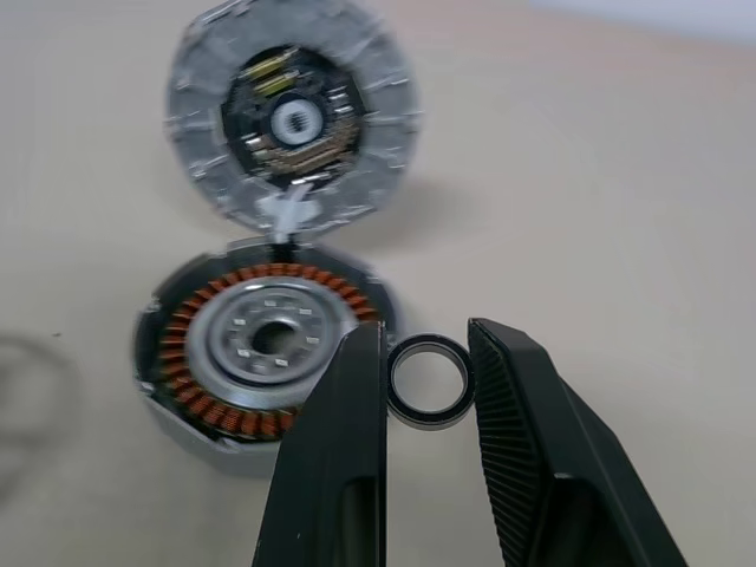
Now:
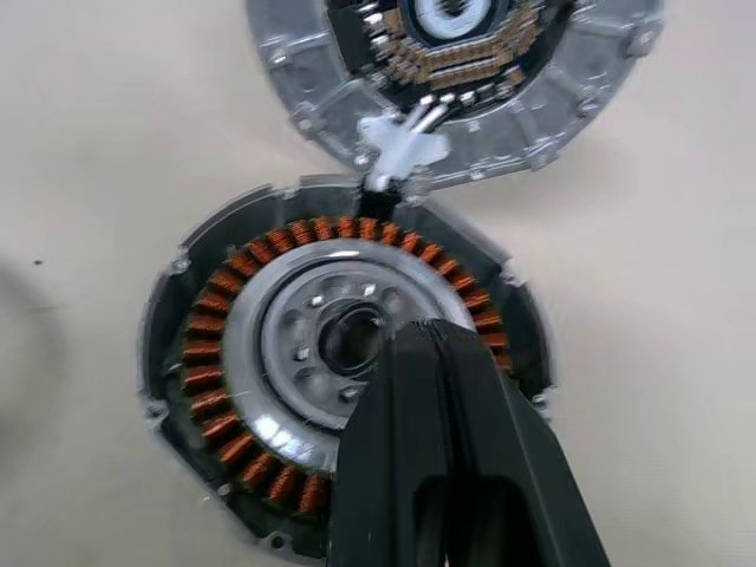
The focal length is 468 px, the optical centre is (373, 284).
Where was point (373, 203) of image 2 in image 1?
[282, 252]
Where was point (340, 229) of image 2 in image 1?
[258, 272]
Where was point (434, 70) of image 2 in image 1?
[296, 163]
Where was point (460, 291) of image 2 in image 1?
[345, 296]
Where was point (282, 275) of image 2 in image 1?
[220, 304]
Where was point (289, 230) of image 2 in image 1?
[224, 277]
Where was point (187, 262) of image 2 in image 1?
[159, 305]
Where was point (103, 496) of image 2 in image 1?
[118, 467]
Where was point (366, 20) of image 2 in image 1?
[247, 143]
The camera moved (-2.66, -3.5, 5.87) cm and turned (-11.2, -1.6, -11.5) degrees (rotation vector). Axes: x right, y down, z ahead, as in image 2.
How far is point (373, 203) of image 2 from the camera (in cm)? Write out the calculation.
Match in image 1: (282, 252)
Lens distortion: small
Without the rotation = (282, 252) rotated by (11.2, 1.6, 11.5) degrees = (310, 142)
Parallax in x = 310 - 373 = -63 px
Pixels from centre = 310 - 373 = -63 px
Depth = (focal length * move right - pixels from centre * move ahead) / parallax = (468 * (-2.66) - (-63) * 5.87) / (-63) = (-1244.88 - (-369.81)) / (-63) = -875.07 / (-63) = 13.9 cm
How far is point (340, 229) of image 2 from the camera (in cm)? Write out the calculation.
Match in image 1: (258, 272)
Lens distortion: small
Without the rotation = (258, 272) rotated by (11.2, 1.6, 11.5) degrees = (283, 158)
Parallax in y = 158 - 229 = -71 px
Pixels from centre = 158 - 284 = -126 px
Depth = (focal length * move down - pixels from centre * move ahead) / parallax = (468 * (-3.5) - (-126) * 5.87) / (-71) = (-1638 - (-739.62)) / (-71) = -898.38 / (-71) = 12.7 cm
